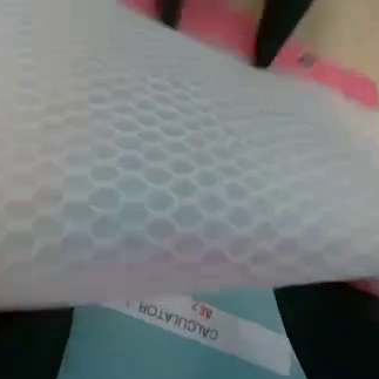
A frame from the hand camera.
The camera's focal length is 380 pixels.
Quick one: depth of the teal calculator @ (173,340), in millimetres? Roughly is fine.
146 mm
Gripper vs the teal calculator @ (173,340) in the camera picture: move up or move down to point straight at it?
down
